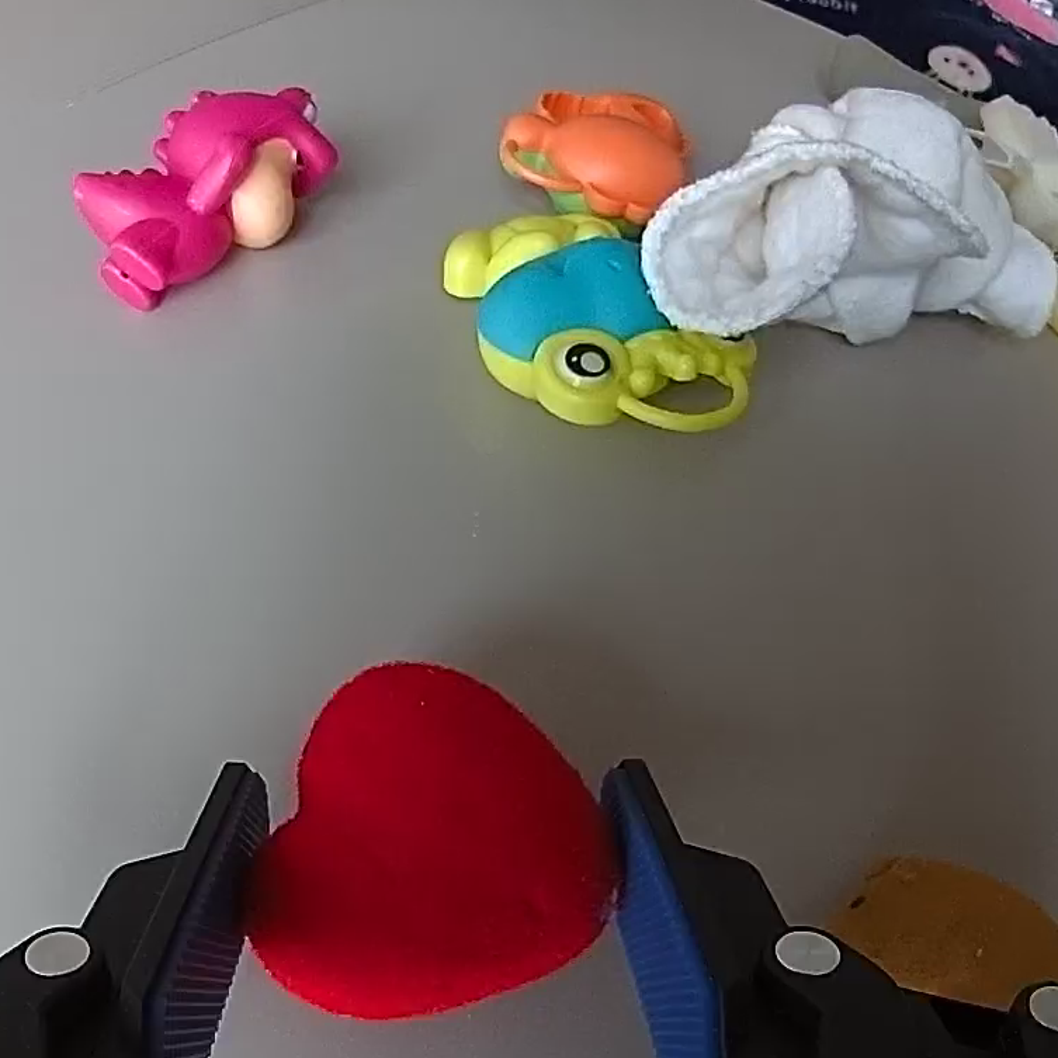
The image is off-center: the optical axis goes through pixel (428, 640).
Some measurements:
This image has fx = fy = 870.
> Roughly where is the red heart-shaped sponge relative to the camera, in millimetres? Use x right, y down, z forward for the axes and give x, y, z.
(0, 33, 100)
